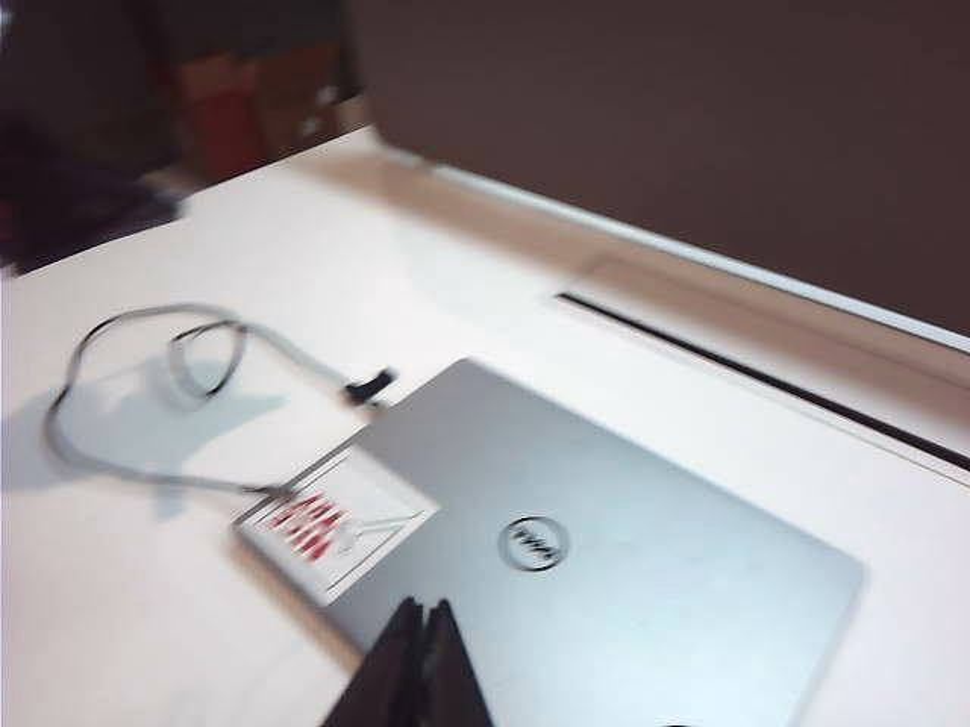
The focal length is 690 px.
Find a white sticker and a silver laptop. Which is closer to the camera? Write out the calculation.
White sticker: at (355, 511), depth ~ 45.0 cm
Silver laptop: at (622, 591), depth ~ 39.9 cm
Compare the depths: 39.9 < 45.0
Closer to the camera: silver laptop
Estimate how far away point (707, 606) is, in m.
0.390
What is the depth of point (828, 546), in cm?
42.0
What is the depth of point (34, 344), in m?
0.641
